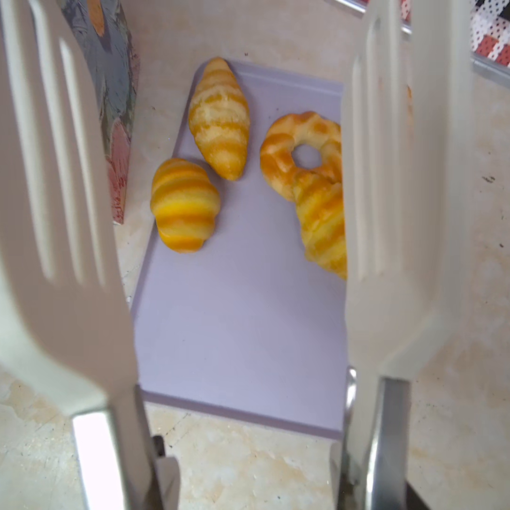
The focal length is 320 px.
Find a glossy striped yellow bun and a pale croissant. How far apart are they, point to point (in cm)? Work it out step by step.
Glossy striped yellow bun: at (184, 211), depth ≈ 30.1 cm
Pale croissant: at (218, 120), depth ≈ 33.2 cm
Difference across the image ≈ 10.0 cm
Depth difference = 33.2 - 30.1 = 3.1 cm
Straight-line distance = √(difference across the image² + depth difference²) = √(10.0² + 3.1²) = 10.5 cm
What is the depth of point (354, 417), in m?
0.068
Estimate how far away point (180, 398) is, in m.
0.304
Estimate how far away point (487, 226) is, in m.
0.370
